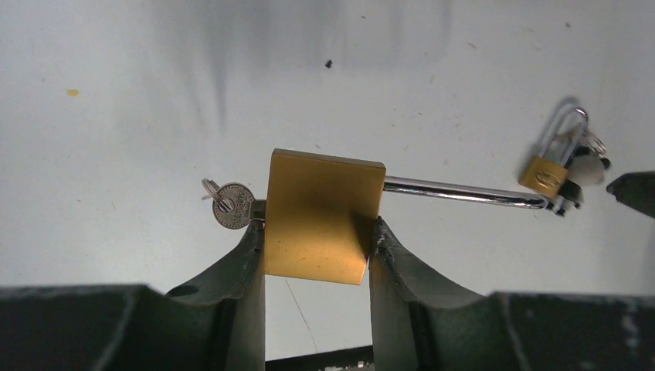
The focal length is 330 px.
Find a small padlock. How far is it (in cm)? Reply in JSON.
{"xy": [547, 173], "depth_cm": 26.3}
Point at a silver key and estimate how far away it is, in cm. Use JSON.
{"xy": [237, 208], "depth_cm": 14.3}
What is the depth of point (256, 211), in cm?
14.2
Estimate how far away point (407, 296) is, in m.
0.066
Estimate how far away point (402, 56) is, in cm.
22.6
